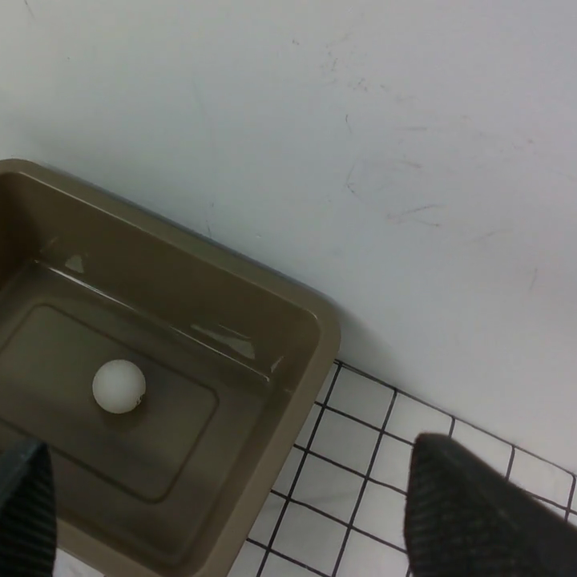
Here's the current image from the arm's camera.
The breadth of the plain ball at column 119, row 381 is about 4.0 cm.
